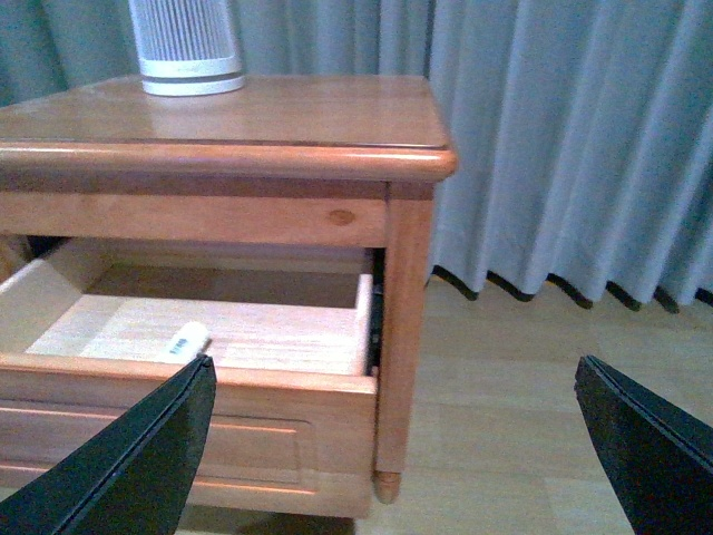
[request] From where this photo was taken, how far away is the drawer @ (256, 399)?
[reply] 320 mm.
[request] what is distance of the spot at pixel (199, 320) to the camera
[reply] 489 mm.
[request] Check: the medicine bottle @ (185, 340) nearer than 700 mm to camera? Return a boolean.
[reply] True
